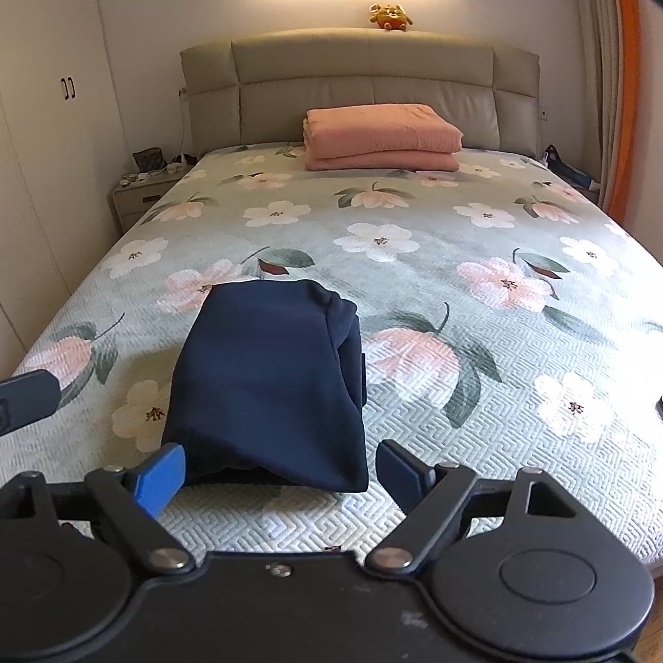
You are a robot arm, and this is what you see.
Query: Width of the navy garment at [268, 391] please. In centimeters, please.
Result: The navy garment at [268, 391]: about 24.5 centimeters.
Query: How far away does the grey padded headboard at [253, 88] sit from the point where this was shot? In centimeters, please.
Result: That's 162.5 centimeters.
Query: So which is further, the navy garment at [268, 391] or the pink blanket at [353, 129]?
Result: Looks like the pink blanket.
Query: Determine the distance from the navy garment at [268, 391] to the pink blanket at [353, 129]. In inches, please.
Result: Roughly 49.5 inches.
